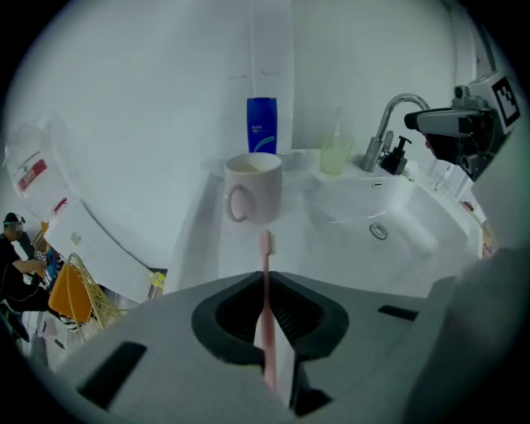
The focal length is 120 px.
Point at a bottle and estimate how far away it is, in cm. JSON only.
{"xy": [261, 124], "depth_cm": 19.5}
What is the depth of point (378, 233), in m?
0.322
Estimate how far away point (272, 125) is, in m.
0.199
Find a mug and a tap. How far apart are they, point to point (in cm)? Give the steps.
Mug: at (252, 189), depth ≈ 15.2 cm
Tap: at (373, 154), depth ≈ 29.4 cm
Offset in the image plane ≈ 37.7 cm
Depth offset = 29.4 - 15.2 = 14.2 cm
Distance = √(offset in the image plane² + depth offset²) = √(37.7² + 14.2²) = 40.3 cm
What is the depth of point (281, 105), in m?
0.250
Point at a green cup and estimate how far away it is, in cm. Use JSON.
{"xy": [334, 155], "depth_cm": 25.9}
